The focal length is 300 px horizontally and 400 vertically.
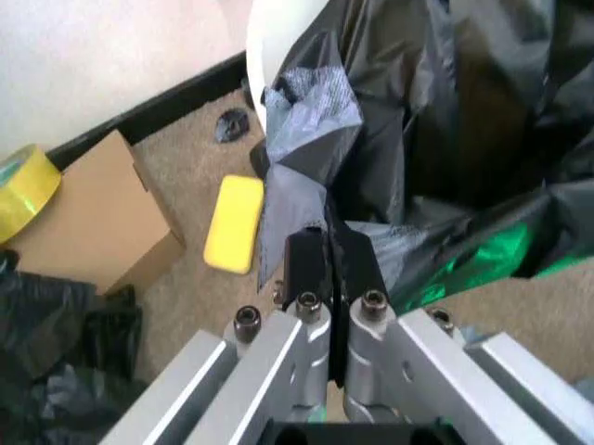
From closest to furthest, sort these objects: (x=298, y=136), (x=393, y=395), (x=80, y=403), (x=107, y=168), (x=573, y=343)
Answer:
1. (x=393, y=395)
2. (x=298, y=136)
3. (x=80, y=403)
4. (x=573, y=343)
5. (x=107, y=168)

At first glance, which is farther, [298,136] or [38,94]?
[38,94]

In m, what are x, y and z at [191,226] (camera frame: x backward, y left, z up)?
(-0.473, 0.165, -0.003)

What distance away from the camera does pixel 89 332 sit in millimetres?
355

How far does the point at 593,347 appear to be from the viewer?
36.6cm

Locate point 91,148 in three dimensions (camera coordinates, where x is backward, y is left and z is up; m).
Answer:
(-0.503, 0.347, 0.096)

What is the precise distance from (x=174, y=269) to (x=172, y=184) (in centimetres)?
11.6

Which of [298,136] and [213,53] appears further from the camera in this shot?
[213,53]

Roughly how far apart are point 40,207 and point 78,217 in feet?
0.16

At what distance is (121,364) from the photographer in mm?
378

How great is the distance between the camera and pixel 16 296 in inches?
15.59

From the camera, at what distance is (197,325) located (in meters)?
0.42

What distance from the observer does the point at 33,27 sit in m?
0.37

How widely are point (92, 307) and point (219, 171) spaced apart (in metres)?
0.23

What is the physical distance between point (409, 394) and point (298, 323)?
0.103 feet

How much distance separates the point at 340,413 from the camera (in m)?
0.37

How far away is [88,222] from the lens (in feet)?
1.40

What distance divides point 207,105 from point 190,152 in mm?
79

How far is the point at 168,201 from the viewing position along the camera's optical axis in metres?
0.49

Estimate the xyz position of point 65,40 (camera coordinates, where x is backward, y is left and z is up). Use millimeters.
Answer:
(-396, 309, 185)

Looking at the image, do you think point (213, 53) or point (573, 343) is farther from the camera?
point (213, 53)

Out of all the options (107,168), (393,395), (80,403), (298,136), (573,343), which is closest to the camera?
(393,395)

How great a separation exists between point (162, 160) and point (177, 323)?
22.2cm
